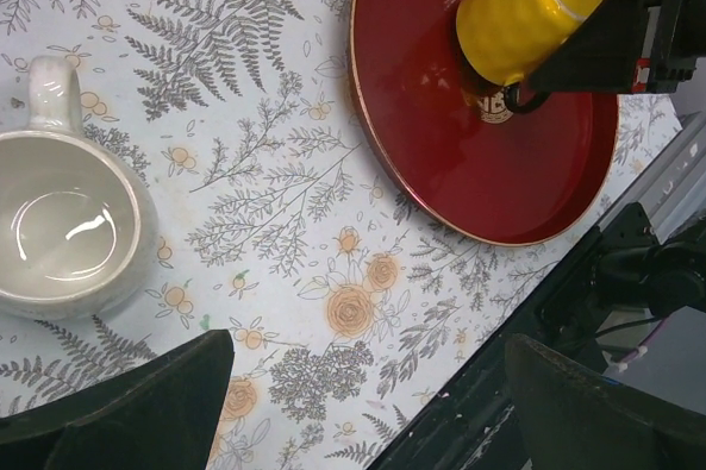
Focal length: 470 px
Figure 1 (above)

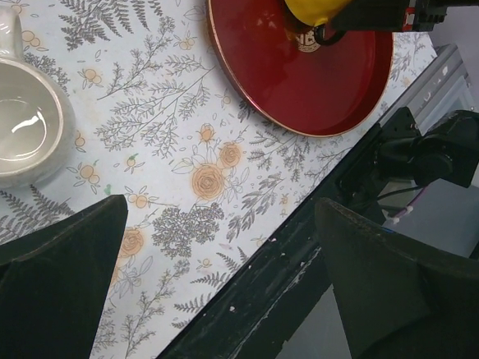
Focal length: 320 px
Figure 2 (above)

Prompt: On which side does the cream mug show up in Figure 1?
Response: left

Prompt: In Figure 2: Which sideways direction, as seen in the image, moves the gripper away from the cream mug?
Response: right

